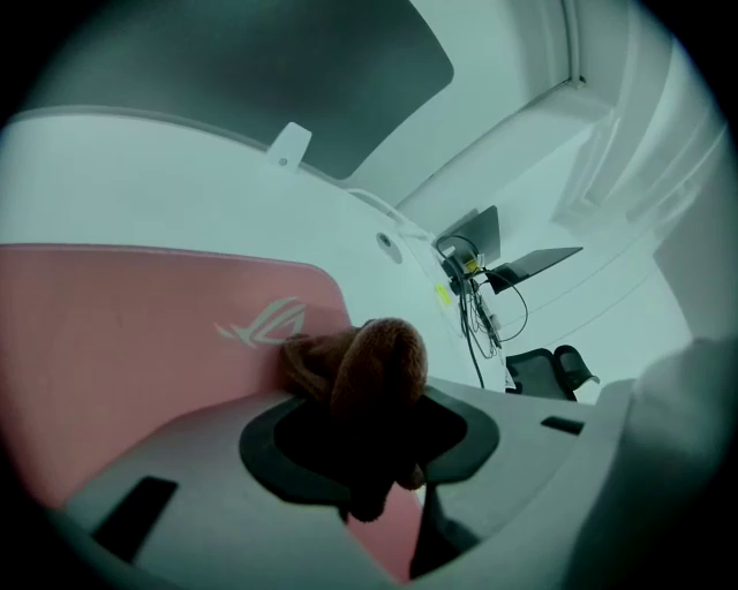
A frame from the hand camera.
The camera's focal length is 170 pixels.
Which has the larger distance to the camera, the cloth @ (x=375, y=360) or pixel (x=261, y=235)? Pixel (x=261, y=235)
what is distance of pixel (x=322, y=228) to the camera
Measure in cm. 19 centimetres
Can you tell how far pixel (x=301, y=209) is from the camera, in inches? 7 inches
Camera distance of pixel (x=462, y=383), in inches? 10 inches
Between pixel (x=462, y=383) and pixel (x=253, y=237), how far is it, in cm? 35 centimetres
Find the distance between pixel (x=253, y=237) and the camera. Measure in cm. 12 centimetres
